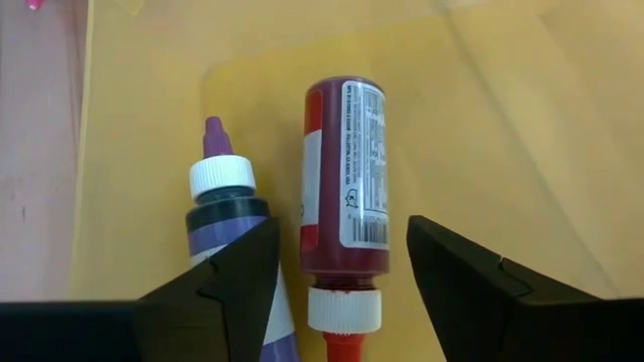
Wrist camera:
Q: With a barrier placed midway between the purple bottle located at [227, 205] and the red bottle located at [345, 197], which side of it in the image, left or right, would the arm reach to grab the red bottle located at [345, 197]?
A: Right.
Q: Switching this landscape shot to portrait by rotating it 90 degrees to the right, is the red bottle located at [345, 197] below or above the purple bottle located at [227, 205]?
A: Below.
